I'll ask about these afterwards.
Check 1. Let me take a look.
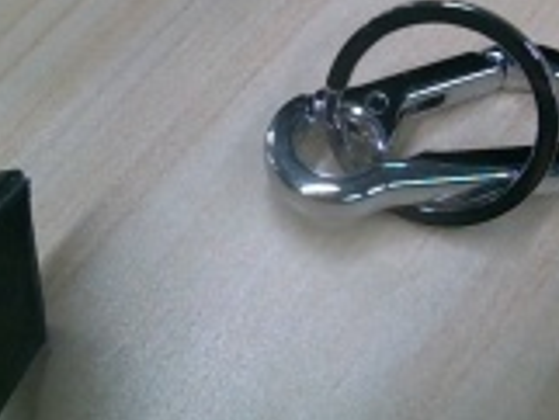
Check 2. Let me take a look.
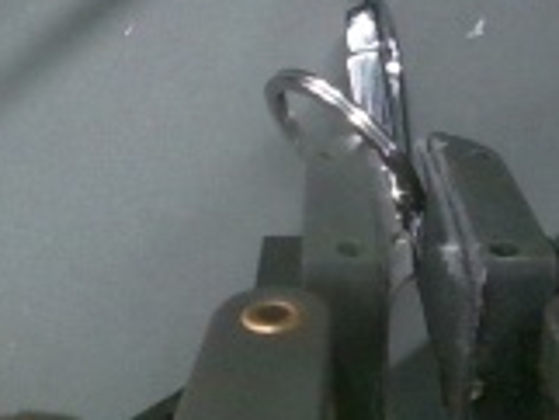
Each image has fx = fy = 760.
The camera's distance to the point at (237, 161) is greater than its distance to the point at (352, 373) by 5.9 cm.
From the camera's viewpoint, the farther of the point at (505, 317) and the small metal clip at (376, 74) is the small metal clip at (376, 74).
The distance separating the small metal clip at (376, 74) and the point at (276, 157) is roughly 2.4 cm.
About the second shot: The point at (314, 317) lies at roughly 7.3 cm from the camera.
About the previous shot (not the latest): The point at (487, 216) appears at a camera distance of 9.8 cm.
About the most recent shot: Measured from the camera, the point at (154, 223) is 14.1 cm away.
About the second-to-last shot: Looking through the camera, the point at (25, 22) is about 11.9 cm away.
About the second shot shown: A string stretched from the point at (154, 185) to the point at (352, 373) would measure 7.0 cm.
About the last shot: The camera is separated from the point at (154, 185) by 14.0 cm.
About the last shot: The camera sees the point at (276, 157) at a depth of 14.0 cm.
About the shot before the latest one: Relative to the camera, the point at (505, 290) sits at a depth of 9.9 cm.
